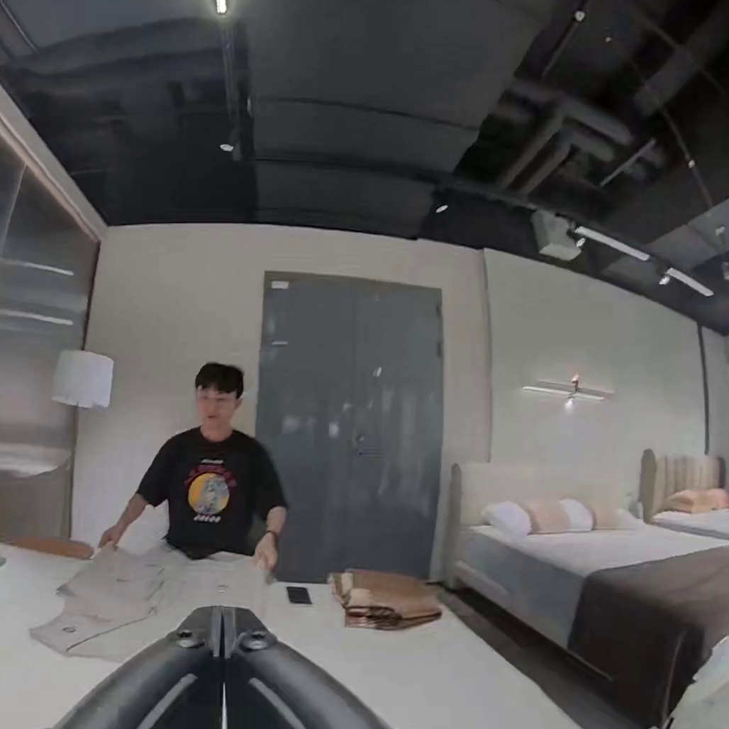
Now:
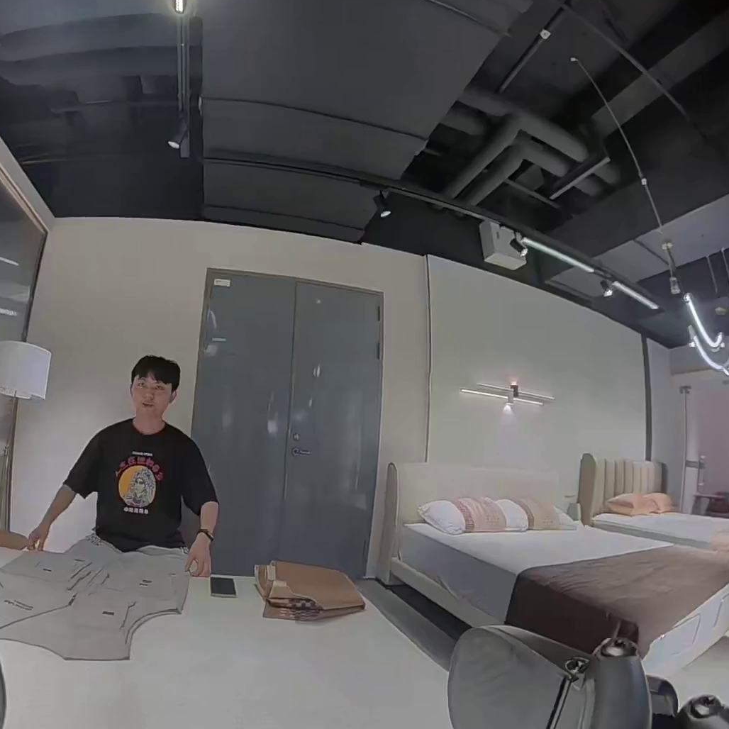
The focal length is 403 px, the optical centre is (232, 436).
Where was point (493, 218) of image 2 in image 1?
[547, 207]
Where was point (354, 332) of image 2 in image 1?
[415, 331]
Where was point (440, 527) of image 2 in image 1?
[504, 530]
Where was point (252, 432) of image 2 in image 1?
[315, 435]
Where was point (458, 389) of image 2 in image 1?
[519, 386]
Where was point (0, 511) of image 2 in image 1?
[62, 519]
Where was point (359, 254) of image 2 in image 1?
[416, 250]
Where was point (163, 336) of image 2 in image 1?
[223, 341]
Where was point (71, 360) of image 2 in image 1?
[132, 368]
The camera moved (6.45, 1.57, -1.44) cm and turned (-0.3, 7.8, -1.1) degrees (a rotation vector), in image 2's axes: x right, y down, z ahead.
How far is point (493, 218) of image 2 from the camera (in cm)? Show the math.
In image 1: (547, 207)
Lens distortion: too large to triangulate
Estimated depth ≈ 227.7 cm
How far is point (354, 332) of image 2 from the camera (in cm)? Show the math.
In image 1: (415, 331)
Lens distortion: too large to triangulate
Estimated depth ≈ 305.9 cm
